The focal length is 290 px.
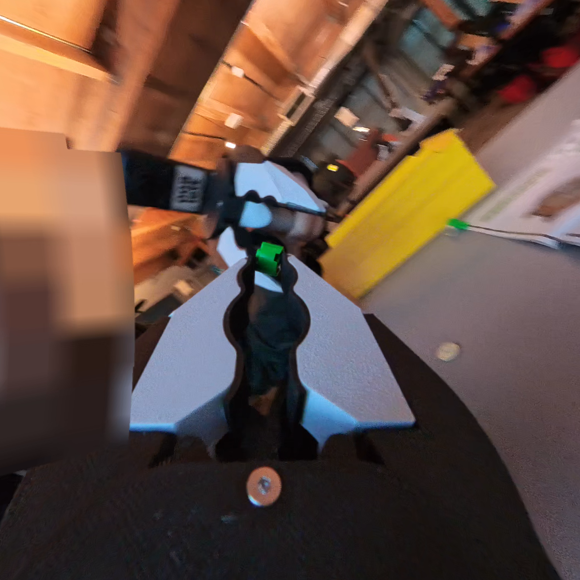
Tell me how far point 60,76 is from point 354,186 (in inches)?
119.21

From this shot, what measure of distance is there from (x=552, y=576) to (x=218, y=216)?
0.243 m

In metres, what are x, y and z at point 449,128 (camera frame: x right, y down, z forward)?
(0.845, -0.866, 1.620)

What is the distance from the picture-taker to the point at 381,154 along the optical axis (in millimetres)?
1888

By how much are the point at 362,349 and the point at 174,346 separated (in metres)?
0.053

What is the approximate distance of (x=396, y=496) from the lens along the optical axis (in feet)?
0.168

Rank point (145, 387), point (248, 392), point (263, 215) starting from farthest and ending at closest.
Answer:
1. point (248, 392)
2. point (263, 215)
3. point (145, 387)

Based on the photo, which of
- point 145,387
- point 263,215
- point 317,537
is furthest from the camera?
point 263,215

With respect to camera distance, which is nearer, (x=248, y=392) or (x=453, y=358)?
(x=453, y=358)

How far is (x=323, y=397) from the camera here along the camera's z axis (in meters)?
0.070

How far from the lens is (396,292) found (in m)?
0.433

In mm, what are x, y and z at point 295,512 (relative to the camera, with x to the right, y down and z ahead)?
(1, 36, 48)

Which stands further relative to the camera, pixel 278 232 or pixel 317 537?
pixel 278 232

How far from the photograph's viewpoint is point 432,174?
1.445ft

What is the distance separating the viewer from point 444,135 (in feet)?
1.513

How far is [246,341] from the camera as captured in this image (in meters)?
0.428

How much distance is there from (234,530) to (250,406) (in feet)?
1.557

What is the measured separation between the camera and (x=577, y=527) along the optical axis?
128mm

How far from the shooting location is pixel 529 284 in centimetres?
24.6

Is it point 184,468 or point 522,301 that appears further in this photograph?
point 522,301

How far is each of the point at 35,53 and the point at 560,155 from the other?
3.424 m

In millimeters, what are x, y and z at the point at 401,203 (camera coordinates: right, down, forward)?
(169, -135, 464)

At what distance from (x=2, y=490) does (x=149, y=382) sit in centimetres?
33.7
